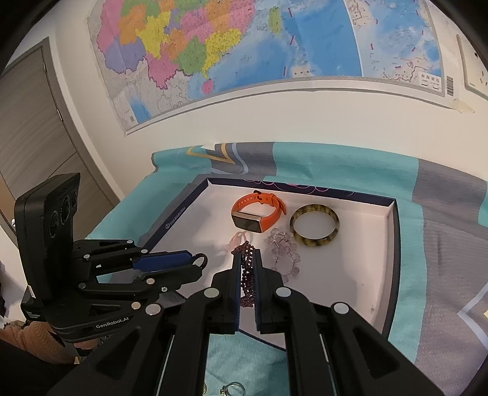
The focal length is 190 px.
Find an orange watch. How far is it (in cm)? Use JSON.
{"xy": [248, 221], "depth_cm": 23.0}
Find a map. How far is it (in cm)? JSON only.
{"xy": [171, 57], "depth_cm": 27.5}
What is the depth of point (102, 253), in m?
0.150
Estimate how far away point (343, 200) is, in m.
0.211
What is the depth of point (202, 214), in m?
0.297
